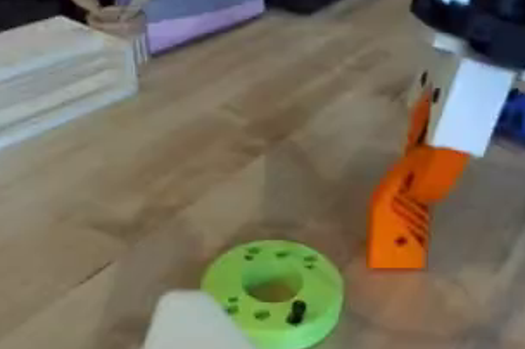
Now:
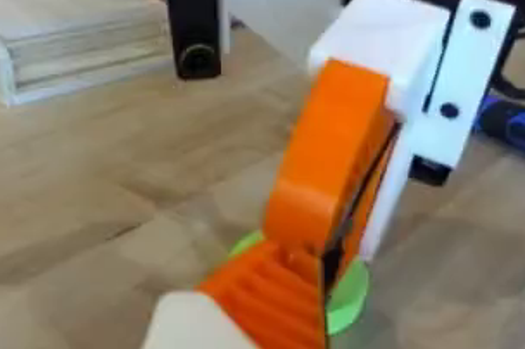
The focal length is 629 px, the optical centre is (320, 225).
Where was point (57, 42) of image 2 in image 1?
[6, 91]
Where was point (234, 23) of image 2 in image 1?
[191, 39]
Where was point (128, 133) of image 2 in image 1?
[89, 172]
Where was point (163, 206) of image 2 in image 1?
[131, 241]
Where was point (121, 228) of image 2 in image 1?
[92, 270]
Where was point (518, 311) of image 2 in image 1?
[498, 292]
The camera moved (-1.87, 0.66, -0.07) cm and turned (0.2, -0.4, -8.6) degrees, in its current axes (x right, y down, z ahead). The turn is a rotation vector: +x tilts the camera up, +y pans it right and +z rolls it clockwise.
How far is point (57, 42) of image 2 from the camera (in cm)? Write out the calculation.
Match in image 1: (6, 91)
Lens distortion: small
Corrected for the turn = (6, 91) rotated by (-0.2, 0.4, 8.6) degrees = (35, 49)
Parallax in x = 35 - 57 = -22 px
Pixels from centre = 35 - 320 = -285 px
Depth = (focal length × move right - pixels from centre × move ahead) / parallax = (629 × (-1.87) - (-285) × (-0.07)) / (-22) = (-1176.23 - 19.95) / (-22) = -1196.18 / (-22) = 54.4 cm
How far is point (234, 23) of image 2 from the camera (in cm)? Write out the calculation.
Match in image 1: (191, 39)
Lens distortion: small
Corrected for the turn = (191, 39) rotated by (-0.2, 0.4, 8.6) degrees = (225, 25)
Parallax in x = 225 - 234 = -9 px, too small to triangulate
Depth ≈ 72.9 cm
